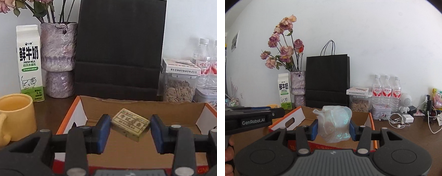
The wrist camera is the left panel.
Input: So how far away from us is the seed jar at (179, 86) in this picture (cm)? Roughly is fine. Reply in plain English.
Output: The camera is 53 cm from the seed jar at (179, 86).
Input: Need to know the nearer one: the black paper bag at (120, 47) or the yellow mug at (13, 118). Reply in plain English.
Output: The yellow mug is the nearer one.
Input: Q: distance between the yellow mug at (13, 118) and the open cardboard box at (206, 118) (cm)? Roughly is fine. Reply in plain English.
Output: Straight line: 44 cm.
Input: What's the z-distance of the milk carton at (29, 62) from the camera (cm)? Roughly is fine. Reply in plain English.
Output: I'd say 50 cm.
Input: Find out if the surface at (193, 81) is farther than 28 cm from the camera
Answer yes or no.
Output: yes
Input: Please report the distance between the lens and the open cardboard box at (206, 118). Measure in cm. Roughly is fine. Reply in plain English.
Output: Approximately 41 cm.
